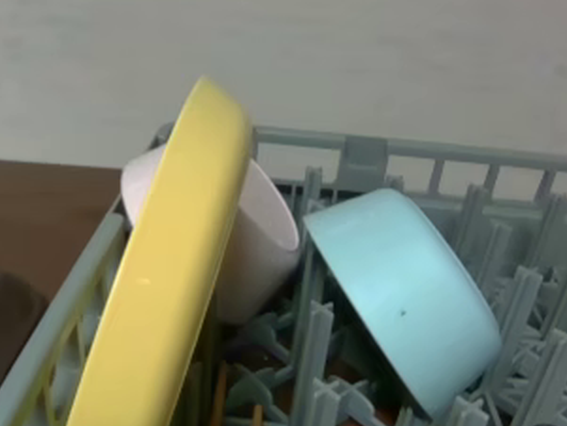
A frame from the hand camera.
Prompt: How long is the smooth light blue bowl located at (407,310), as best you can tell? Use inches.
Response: 4.0 inches

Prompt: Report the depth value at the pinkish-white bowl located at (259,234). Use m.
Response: 0.328 meters

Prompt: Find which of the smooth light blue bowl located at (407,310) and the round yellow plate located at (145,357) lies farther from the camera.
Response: the smooth light blue bowl

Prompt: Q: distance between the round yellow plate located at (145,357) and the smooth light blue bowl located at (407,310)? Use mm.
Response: 152 millimeters

